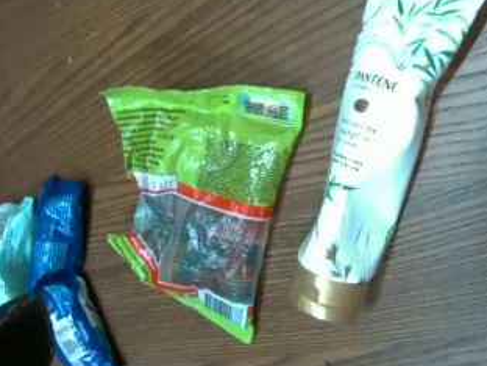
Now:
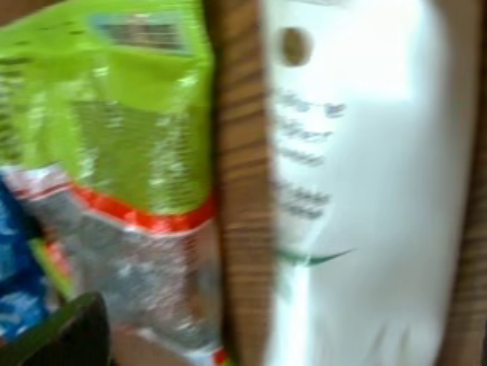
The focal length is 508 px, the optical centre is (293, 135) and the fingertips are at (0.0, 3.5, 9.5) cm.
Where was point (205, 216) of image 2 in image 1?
[270, 213]
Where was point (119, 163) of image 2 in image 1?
[230, 174]
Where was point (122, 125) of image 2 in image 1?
[238, 153]
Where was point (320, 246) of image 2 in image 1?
[354, 183]
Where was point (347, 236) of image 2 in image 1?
[365, 182]
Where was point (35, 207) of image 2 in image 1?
[148, 200]
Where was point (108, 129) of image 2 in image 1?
[228, 155]
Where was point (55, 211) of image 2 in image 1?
[161, 206]
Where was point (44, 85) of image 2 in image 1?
[191, 126]
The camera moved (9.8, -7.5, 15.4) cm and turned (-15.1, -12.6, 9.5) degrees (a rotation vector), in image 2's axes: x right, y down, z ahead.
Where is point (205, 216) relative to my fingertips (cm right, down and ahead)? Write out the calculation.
Same point in image 1: (270, 213)
Lens distortion: small
Corrected for the turn = (270, 213) rotated by (15.1, 12.6, -9.5) degrees = (385, 72)
Parallax in x = 385 − 205 = 180 px
Pixels from centre = 385 − 293 = 92 px
Depth = (focal length × move right − pixels from centre × move ahead) / parallax = (508 × 9.8 − 92 × 15.4) / 180 = (4978.4 − 1416.8) / 180 = 3561.6 / 180 = 19.8 cm
Right of the camera = (x − centre x) × depth / focal length = (205 − 293) × 19.8 / 508 = -3.4 cm
Down from the camera = (y − centre y) × depth / focal length = (216 − 135) × 19.8 / 508 = 3.2 cm
Offset = (right, down, depth) − fingertips = (-3.4, 3.2, 19.8) − (0.0, 3.5, 9.5) = (-3.4, -0.3, 10.3) cm
Between the fingers? no
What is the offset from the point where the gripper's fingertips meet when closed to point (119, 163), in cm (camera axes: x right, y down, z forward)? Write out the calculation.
Same point in image 1: (230, 174)
Lens distortion: small
Corrected for the turn = (230, 174) rotated by (15.1, 12.6, -9.5) degrees = (338, 40)
Parallax in x = 338 − 119 = 219 px
Pixels from centre = 338 − 293 = 45 px
Depth = (focal length × move right − pixels from centre × move ahead) / parallax = (508 × 9.8 − 45 × 15.4) / 219 = (4978.4 − 693) / 219 = 4285.4 / 219 = 19.6 cm
Right of the camera = (x − centre x) × depth / focal length = (119 − 293) × 19.6 / 508 = -6.7 cm
Down from the camera = (y − centre y) × depth / focal length = (163 − 135) × 19.6 / 508 = 1.1 cm
Offset = (right, down, depth) − fingertips = (-6.7, 1.1, 19.6) − (0.0, 3.5, 9.5) = (-6.7, -2.4, 10.1) cm
Between the fingers? no
